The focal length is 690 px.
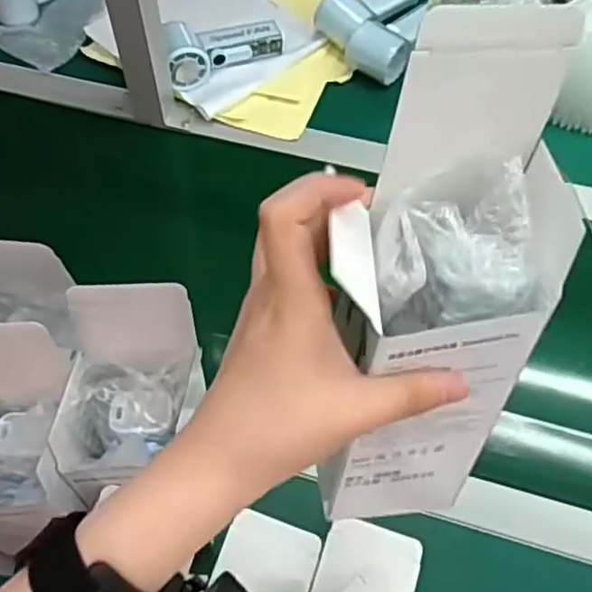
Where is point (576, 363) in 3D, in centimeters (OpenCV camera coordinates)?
(46.3, 11.2, 115.0)

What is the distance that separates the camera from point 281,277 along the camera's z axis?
0.25 m

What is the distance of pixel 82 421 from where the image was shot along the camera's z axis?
0.42 m

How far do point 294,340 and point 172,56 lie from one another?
0.61m

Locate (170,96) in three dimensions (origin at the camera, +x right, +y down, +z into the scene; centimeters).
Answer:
(-14.2, -22.5, 77.1)

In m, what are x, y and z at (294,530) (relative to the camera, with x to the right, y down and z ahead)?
(-0.001, 0.174, 0.507)

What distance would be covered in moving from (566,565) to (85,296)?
412 mm

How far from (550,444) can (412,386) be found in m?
0.39

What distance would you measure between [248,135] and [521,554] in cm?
51.9

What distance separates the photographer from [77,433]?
16.27 inches

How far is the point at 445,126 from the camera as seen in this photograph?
0.862 feet

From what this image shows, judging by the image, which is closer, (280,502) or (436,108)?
(436,108)

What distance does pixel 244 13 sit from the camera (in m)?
0.83

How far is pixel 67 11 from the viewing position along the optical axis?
88.0 centimetres

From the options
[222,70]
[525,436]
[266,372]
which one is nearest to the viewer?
[266,372]

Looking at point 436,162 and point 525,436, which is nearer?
point 436,162

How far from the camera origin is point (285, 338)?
0.25m

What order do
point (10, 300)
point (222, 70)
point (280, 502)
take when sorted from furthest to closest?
point (222, 70)
point (280, 502)
point (10, 300)

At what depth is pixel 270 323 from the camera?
10.06 inches

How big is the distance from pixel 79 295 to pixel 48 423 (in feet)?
0.26

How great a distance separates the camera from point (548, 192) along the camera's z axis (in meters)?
0.28

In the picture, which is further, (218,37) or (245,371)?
(218,37)

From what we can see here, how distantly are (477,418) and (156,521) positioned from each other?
0.495 feet
